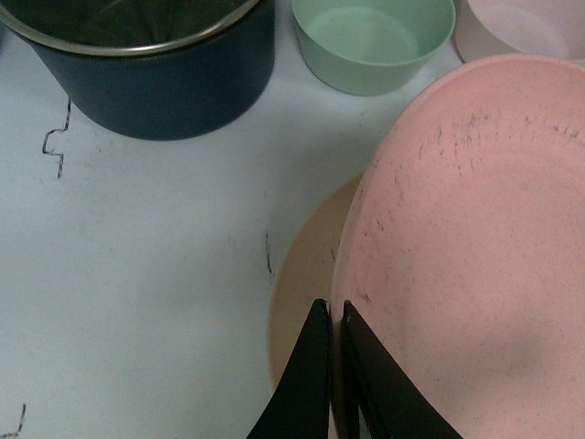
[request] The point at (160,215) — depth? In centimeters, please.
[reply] 25.1 centimeters
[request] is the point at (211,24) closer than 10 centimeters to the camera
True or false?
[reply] false
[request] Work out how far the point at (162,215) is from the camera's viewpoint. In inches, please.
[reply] 9.9 inches
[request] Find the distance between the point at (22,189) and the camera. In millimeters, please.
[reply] 253 millimeters
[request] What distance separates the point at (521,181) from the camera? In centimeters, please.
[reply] 16.2 centimeters
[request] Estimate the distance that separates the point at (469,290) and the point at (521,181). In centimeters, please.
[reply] 5.7 centimeters
